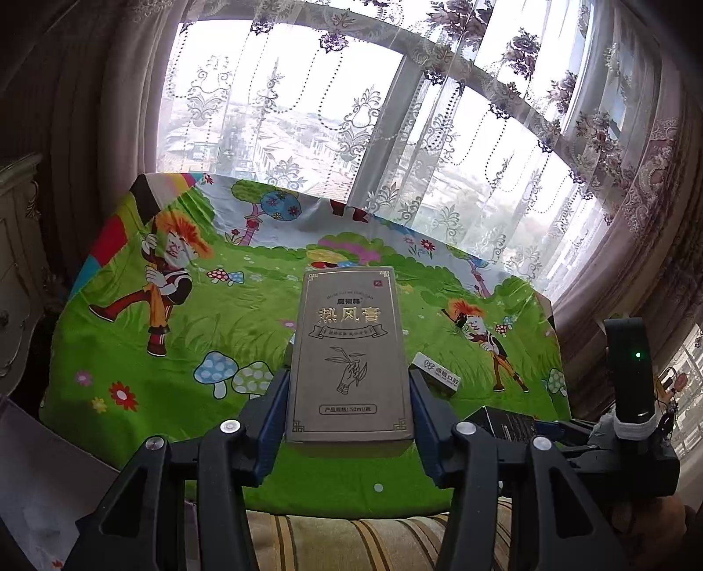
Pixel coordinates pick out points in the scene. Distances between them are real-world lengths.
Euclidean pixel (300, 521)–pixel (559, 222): 108 centimeters
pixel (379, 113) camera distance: 57 centimeters
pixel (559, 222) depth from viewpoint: 72 centimeters
